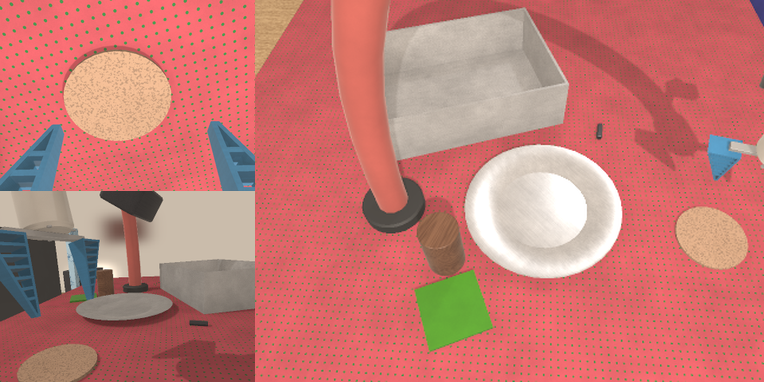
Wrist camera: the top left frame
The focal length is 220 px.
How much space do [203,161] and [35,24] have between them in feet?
0.746

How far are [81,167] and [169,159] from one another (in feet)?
0.336

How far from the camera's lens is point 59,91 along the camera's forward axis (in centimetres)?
20.2

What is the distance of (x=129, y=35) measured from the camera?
17.6 centimetres

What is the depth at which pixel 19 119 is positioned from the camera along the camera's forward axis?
218 millimetres

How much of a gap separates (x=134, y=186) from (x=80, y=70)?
0.569 feet

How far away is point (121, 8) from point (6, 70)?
110 millimetres

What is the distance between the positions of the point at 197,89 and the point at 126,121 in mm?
75

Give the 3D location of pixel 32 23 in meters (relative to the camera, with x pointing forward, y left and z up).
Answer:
(0.170, 0.072, 0.055)

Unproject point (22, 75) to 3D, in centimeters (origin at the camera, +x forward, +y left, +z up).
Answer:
(19.3, 9.1, 1.7)

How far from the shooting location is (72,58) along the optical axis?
186 millimetres

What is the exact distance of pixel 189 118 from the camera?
0.735 ft

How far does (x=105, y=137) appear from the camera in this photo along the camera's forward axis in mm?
229

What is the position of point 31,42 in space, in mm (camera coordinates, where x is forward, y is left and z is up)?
(177, 77, 42)

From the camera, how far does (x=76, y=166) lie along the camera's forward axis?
0.257 metres

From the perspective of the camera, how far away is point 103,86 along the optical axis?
0.196 meters

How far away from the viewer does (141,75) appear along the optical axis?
0.627 ft
